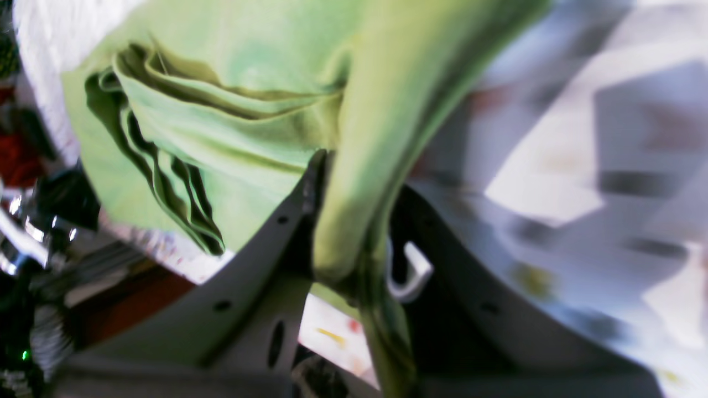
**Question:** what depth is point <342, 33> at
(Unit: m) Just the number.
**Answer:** 0.097

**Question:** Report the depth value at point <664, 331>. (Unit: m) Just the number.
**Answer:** 0.083

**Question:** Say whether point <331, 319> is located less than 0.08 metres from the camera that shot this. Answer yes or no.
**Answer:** no

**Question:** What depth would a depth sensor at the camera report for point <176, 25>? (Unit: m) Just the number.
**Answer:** 0.155

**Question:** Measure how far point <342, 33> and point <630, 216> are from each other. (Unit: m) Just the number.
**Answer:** 0.096

